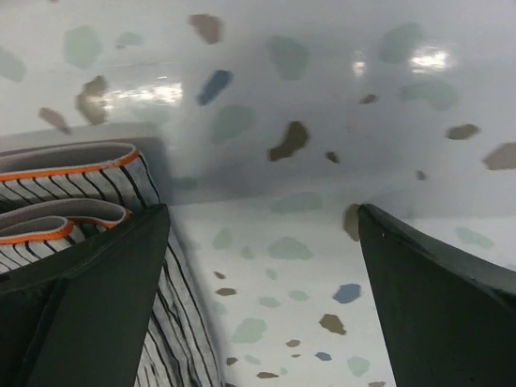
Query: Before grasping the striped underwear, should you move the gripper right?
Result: no
